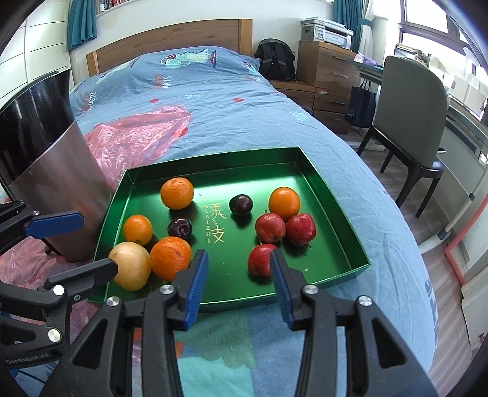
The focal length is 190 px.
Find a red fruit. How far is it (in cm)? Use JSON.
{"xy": [300, 226], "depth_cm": 18.9}
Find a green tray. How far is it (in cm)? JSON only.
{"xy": [334, 258], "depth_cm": 19.0}
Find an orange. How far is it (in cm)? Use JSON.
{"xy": [171, 253], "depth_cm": 15.6}
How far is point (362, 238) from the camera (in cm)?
19.7
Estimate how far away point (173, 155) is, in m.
0.326
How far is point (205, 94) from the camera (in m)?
0.660
